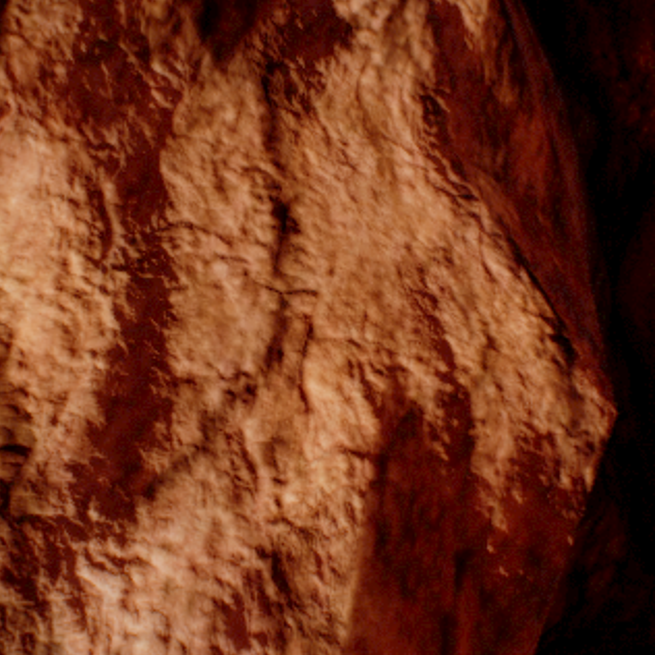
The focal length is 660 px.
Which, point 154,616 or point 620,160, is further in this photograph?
point 620,160

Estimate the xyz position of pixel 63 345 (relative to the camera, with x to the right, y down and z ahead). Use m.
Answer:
(-0.74, 0.05, 1.82)

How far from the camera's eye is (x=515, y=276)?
105 inches

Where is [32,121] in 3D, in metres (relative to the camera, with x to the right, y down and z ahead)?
(-0.91, -0.63, 1.96)

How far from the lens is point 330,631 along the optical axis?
5.99 feet

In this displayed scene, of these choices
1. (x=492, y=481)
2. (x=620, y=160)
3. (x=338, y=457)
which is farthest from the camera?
(x=620, y=160)

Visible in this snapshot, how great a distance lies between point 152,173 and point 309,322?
27.9 inches

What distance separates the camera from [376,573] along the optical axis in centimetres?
199

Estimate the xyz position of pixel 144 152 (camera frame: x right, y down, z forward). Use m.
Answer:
(-0.60, -0.58, 2.12)

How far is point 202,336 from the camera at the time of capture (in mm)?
2008

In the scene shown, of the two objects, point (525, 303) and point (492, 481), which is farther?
point (525, 303)

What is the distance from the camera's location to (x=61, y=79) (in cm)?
204

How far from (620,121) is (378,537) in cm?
379

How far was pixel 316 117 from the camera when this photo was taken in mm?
2502

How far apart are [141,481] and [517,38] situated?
9.13 feet

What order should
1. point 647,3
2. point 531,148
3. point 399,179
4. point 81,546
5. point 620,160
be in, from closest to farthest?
point 81,546 < point 399,179 < point 531,148 < point 620,160 < point 647,3

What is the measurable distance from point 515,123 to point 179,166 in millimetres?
1739

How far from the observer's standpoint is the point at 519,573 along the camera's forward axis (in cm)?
238

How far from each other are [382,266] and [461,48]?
121 centimetres

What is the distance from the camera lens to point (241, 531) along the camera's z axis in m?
1.83

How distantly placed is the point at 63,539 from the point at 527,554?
1582 mm

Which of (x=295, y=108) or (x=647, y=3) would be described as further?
(x=647, y=3)

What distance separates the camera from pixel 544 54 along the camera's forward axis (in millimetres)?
3842
